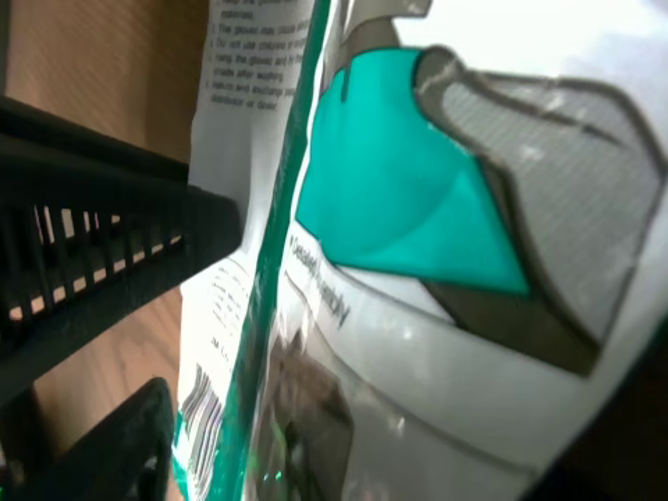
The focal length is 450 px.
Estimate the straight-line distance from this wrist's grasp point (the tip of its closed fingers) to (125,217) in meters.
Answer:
0.056

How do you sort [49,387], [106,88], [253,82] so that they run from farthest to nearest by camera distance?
[49,387] > [106,88] > [253,82]

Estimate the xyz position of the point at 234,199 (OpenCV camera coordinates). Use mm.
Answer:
(-27, -14, 121)

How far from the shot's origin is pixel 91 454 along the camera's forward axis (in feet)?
0.199

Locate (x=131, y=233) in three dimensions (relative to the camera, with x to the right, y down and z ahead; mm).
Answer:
(-47, -4, 101)

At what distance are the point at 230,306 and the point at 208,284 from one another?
0.042 ft

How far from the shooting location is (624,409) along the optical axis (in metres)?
0.076

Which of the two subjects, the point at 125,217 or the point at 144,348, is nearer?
the point at 125,217

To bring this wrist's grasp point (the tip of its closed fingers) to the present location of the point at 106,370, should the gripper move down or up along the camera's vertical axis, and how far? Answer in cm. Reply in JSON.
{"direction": "down", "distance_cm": 2.8}

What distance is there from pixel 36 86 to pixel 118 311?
223 millimetres

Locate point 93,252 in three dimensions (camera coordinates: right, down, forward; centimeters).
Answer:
(-5.5, 0.0, 9.9)

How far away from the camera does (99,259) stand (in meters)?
0.100

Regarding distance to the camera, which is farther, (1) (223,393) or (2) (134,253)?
(1) (223,393)

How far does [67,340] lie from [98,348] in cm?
14.6

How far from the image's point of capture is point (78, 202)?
89 mm

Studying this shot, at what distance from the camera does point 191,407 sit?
148 millimetres

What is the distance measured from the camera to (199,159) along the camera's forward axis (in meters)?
0.128

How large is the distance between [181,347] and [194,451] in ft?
0.115

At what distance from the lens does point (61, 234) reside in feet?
0.299

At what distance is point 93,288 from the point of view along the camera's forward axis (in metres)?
0.101

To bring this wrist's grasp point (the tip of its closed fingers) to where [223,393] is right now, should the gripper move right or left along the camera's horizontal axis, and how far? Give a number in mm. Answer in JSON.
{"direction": "left", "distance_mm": 23}

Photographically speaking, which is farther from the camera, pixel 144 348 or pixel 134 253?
pixel 144 348

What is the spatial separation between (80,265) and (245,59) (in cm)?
6.7

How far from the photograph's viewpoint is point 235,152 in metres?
0.121

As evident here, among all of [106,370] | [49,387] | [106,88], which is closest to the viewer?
[106,88]

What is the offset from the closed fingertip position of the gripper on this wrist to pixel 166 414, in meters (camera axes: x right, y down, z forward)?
(-0.024, -0.001, -0.005)
